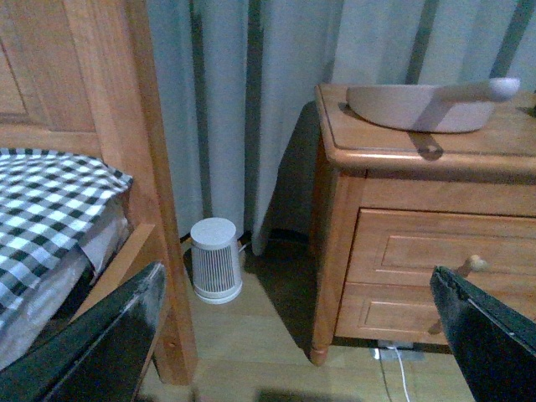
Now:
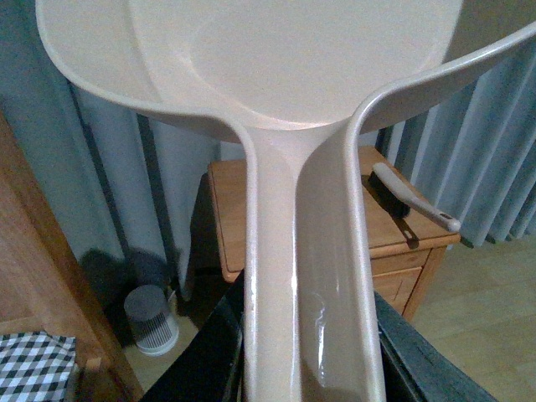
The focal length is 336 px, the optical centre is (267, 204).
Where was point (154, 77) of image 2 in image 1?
out of view
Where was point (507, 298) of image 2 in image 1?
out of view
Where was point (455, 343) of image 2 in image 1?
out of view
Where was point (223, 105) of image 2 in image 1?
out of view
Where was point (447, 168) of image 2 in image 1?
out of view
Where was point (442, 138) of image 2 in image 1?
out of view
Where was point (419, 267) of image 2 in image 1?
out of view
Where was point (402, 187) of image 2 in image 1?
out of view
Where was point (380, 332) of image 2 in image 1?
on the gripper
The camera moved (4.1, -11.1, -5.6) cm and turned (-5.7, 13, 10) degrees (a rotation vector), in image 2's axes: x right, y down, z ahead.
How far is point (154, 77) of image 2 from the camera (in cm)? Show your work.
In image 1: out of view, so can't triangulate
Depth by eye ≈ 18.1 cm
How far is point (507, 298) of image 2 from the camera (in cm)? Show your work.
In image 1: out of view, so can't triangulate
Depth by eye ≈ 115.3 cm
